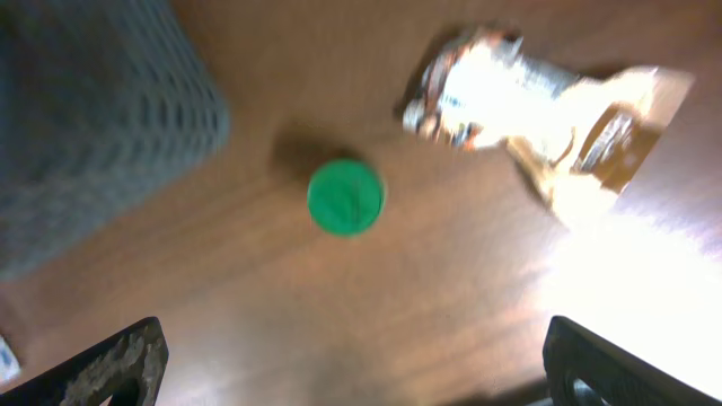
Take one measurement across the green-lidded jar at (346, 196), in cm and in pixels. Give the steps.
Physical span ≈ 6.7 cm
Edges: (307, 196), (385, 196)
Apparent span = 385 - 307 = 78 px
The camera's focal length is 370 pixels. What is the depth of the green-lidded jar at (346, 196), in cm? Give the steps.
Depth = focal length × physical span / apparent span = 370 × 6.7 / 78 = 31.8 cm
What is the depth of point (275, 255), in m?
0.422
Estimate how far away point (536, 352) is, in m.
0.396
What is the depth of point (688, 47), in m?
0.331
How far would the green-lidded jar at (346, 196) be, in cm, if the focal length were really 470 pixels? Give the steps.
Depth = focal length × physical span / apparent span = 470 × 6.7 / 78 = 40.4 cm
